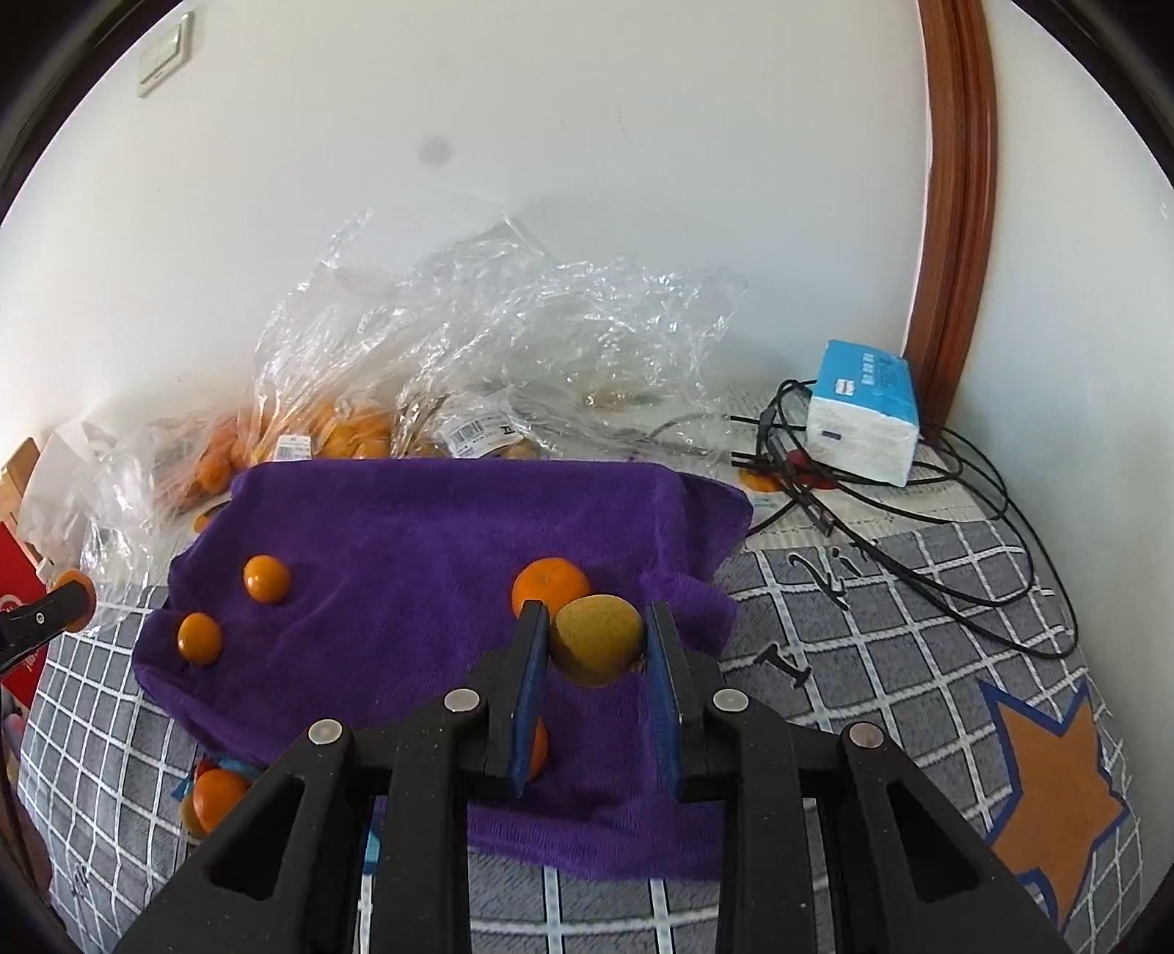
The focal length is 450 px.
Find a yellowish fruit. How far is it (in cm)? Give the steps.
Location: (596, 634)
Endpoints: (596, 594), (596, 687)
Span in pixels = 687 − 594 = 93 px
True span ≈ 2.3 cm
Distance from the camera = focal length × true span / span in pixels = 450 × 2.3 / 93 = 11.1 cm
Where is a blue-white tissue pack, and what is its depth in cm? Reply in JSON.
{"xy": [862, 412], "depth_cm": 27.9}
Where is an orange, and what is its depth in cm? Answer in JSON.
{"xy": [552, 581], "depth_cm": 21.4}
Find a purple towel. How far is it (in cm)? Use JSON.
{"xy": [405, 558], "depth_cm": 26.5}
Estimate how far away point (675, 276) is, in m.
0.26
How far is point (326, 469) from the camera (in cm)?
29.2
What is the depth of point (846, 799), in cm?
5.1
